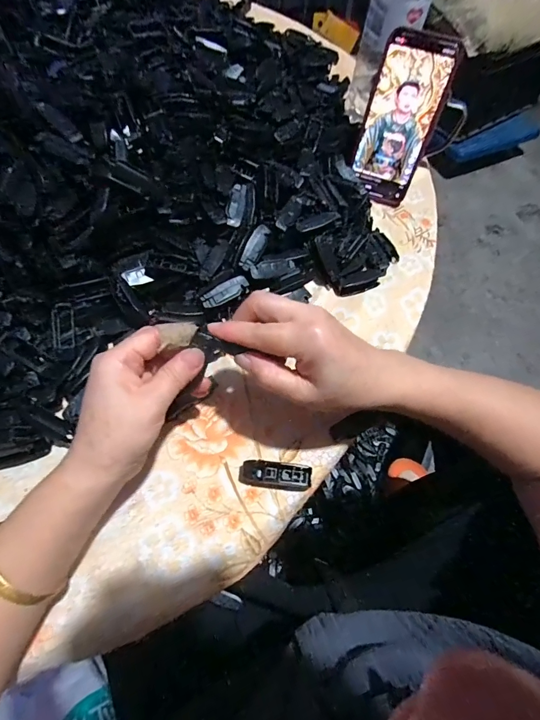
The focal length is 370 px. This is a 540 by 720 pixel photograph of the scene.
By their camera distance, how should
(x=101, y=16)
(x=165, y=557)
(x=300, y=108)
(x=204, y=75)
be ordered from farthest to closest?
(x=101, y=16) > (x=300, y=108) > (x=204, y=75) > (x=165, y=557)

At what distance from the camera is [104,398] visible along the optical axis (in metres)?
0.236

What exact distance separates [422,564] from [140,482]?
30.3 centimetres

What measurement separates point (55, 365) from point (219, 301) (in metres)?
0.157

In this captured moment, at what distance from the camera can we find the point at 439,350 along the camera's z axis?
1258 mm

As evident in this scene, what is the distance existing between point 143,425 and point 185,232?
0.702 feet

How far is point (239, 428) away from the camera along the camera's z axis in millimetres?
335

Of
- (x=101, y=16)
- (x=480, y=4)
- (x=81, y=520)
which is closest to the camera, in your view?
(x=81, y=520)

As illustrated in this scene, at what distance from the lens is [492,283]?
1364 millimetres

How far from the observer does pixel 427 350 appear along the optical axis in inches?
50.03

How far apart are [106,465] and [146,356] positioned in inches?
2.97

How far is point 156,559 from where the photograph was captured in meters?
0.282

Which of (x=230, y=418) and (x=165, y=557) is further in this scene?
(x=230, y=418)

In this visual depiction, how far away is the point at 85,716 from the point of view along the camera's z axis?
0.562 metres

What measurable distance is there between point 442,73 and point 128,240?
14.12 inches

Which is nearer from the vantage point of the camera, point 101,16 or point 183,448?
point 183,448

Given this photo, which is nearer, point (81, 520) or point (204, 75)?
point (81, 520)

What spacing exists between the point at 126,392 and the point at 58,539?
0.094 metres

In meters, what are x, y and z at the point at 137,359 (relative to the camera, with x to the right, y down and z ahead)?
(-0.090, 0.000, 0.254)

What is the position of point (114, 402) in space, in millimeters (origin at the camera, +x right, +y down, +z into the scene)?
(-98, 27, 235)

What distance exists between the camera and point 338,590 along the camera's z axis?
0.431 meters

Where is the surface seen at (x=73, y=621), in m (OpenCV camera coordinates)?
(-0.138, 0.183, 0.261)

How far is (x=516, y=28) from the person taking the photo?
3.790ft
